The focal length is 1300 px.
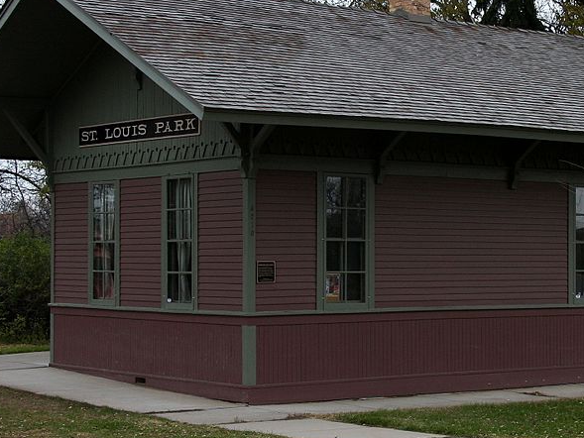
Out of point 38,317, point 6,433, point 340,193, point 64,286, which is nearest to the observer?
point 6,433

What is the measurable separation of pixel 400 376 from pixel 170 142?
14.0 feet

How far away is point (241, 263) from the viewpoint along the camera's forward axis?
15.8 metres

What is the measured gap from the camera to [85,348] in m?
19.2

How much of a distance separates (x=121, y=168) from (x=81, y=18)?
9.31ft

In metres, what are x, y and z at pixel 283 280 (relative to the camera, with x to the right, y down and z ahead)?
(-0.11, 0.75, 15.95)

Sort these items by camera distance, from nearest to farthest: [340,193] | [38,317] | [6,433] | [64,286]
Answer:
[6,433]
[340,193]
[64,286]
[38,317]

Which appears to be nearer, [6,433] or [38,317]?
[6,433]

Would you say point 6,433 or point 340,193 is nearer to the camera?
point 6,433

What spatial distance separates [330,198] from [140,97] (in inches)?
129

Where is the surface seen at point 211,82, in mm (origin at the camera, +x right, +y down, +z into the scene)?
(-897, -1529, 14711)

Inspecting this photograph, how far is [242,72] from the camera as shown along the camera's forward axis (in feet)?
50.5

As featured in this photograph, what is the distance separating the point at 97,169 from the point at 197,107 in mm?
5525

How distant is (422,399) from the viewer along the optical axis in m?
16.4

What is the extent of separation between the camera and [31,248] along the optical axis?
2846 cm

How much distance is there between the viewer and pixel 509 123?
15999mm

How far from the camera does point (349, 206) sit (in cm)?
1653

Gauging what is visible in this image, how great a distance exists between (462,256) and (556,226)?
1.84 meters

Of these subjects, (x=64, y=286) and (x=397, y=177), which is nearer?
(x=397, y=177)

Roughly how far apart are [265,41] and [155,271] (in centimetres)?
339

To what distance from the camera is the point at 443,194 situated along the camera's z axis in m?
17.3

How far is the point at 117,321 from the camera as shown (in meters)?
18.4

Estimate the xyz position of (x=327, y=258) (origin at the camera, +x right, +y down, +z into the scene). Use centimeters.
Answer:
(45, 49, 1636)
